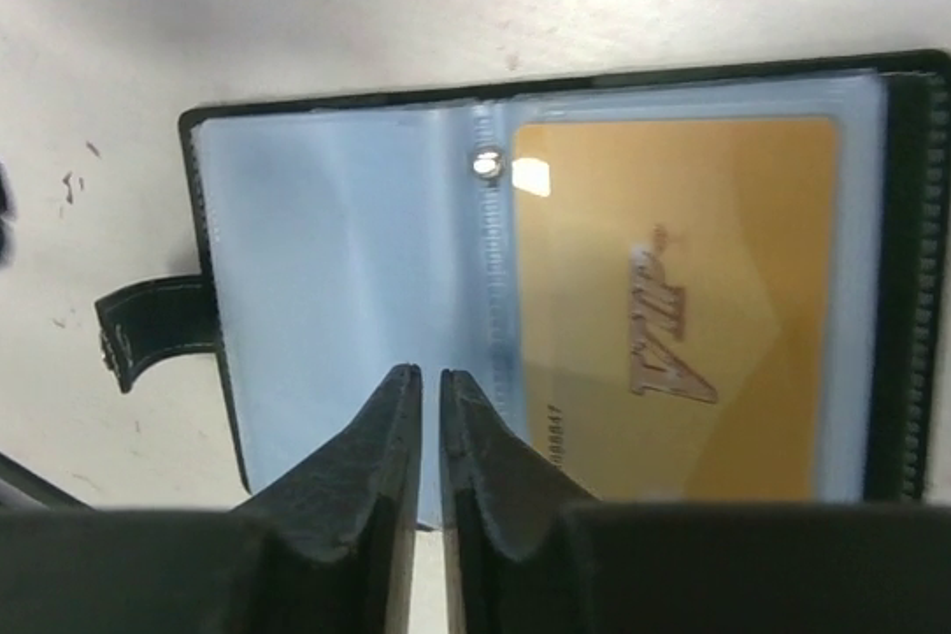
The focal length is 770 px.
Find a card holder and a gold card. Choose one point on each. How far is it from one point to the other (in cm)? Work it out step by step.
Card holder: at (430, 232), depth: about 15.8 cm
Gold card: at (674, 211), depth: about 13.2 cm
Difference in the image plane: about 4.3 cm
Depth difference = 15.8 - 13.2 = 2.6 cm
Total distance = sqrt(difference in the image plane^2 + depth difference^2) = sqrt(4.3^2 + 2.6^2) = 5.0 cm
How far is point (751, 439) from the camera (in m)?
0.138
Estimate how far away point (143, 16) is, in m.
0.183
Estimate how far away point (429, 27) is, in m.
0.154
